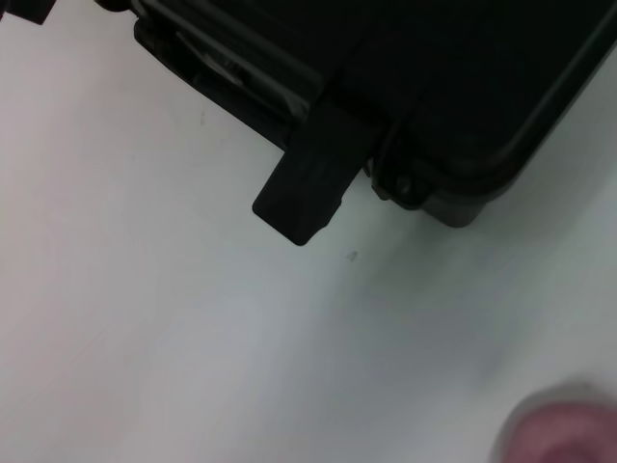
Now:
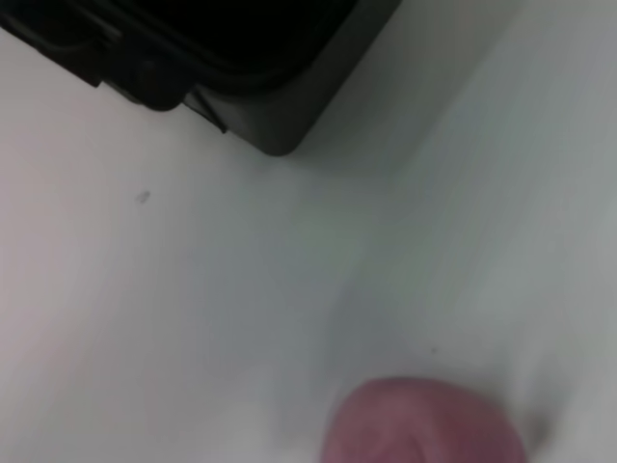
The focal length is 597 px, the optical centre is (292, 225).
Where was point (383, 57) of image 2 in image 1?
[541, 153]
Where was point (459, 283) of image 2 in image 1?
[606, 332]
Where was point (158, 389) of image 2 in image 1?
[361, 401]
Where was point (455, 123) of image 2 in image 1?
[602, 204]
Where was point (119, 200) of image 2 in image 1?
[334, 257]
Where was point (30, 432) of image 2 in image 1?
[265, 427]
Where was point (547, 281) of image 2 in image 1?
out of view
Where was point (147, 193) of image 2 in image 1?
[355, 252]
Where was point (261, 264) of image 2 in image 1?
[442, 310]
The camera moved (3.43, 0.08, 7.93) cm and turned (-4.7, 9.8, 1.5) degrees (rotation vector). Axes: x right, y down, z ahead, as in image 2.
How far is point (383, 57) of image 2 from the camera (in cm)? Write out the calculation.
Same point in image 1: (541, 153)
Lens distortion: small
Corrected for the turn = (541, 153) rotated by (4.7, -9.8, -1.5) degrees = (428, 103)
Disparity in y = 103 - 57 = 46 px
Pixels from centre = 103 - 225 = -122 px
Depth = (focal length * move down - pixels from centre * move ahead) / disparity = (597 * 0.08 - (-122) * 7.93) / 46 = (47.76 - (-967.46)) / 46 = 1015.22 / 46 = 22.1 cm
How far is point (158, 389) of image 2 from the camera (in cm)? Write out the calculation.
Same point in image 1: (361, 401)
Lens distortion: small
Corrected for the turn = (361, 401) rotated by (4.7, -9.8, -1.5) degrees = (262, 348)
Disparity in x = 262 - 158 = 104 px
Pixels from centre = 262 - 292 = -30 px
Depth = (focal length * move right - pixels from centre * move ahead) / disparity = (597 * 3.43 - (-30) * 7.93) / 104 = (2047.71 - (-237.9)) / 104 = 2285.61 / 104 = 22.0 cm
